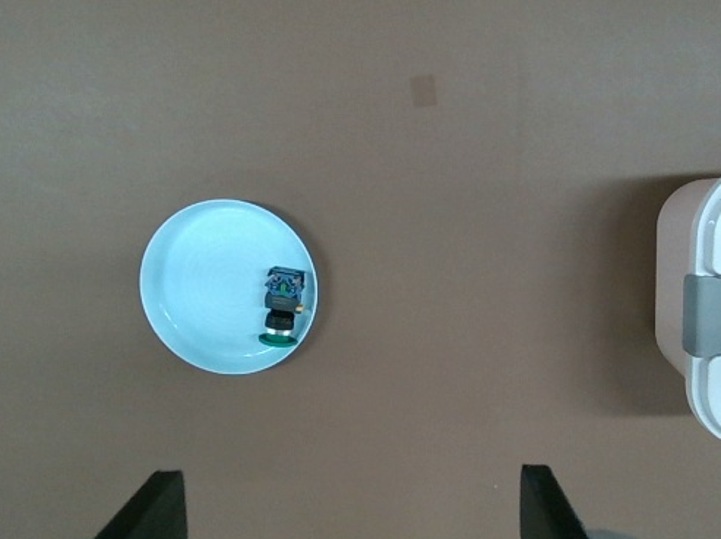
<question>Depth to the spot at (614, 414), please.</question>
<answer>~59.6 cm</answer>
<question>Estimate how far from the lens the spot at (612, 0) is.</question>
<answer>~52.3 cm</answer>
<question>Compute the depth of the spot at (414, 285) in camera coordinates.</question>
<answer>~59.0 cm</answer>
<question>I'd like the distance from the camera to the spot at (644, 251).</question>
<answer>~56.2 cm</answer>
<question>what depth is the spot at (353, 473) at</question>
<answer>~63.5 cm</answer>
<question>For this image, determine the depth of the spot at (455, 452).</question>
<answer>~61.9 cm</answer>
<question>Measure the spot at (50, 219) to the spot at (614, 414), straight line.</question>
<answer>~63.6 cm</answer>
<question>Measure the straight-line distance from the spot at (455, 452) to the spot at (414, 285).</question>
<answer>~19.3 cm</answer>
